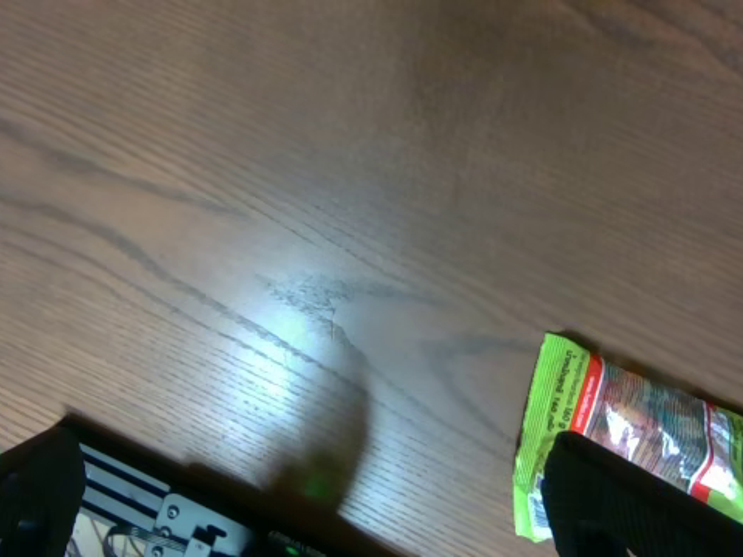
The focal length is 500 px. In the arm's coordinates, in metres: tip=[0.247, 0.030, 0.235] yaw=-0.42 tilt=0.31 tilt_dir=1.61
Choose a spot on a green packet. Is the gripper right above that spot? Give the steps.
Green packet: at (726, 457)
Going straight down, the gripper lands at: (359, 264)
Error right in the picture ≈ 0.218 m
Error up in the picture ≈ -0.102 m
Picture right, in the arm's axes = (cos(yaw), sin(yaw)) = (cos(-0.42), sin(-0.42)) = (0.913, -0.408)
Picture up, in the arm's axes = (-sin(yaw), cos(yaw)) = (0.408, 0.913)
Move = error right * picture right + error up * picture up = 0.218 * (0.913, -0.408) + (-0.102) * (0.408, 0.913) = (0.157, -0.182) m
Target = tip + move = (0.247, 0.030) + (0.157, -0.182) = (0.404, -0.152) m
Length of the move = sqrt(0.157^2 + (-0.182)^2) = 0.240 m
Lined up (within 0.02 m)? 0.240 >= 0.02, so no
